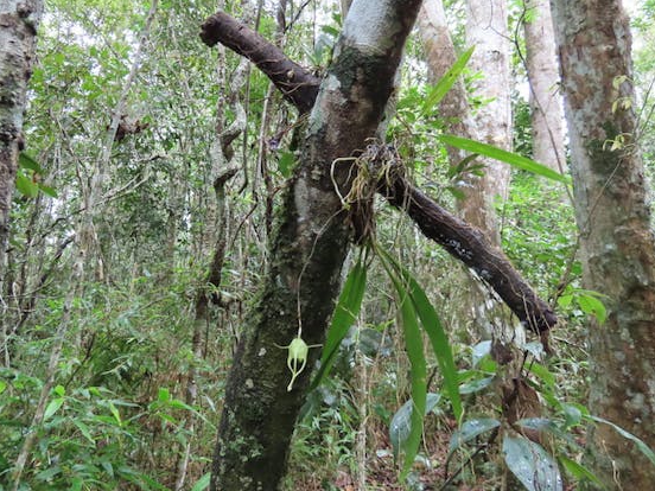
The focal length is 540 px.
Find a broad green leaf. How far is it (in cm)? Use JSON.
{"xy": [414, 362], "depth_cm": 55.3}
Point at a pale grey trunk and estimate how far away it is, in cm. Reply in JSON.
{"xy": [438, 68], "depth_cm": 166.4}
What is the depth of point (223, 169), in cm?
99.0
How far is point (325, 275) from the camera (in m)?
0.486
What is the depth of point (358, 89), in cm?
48.2
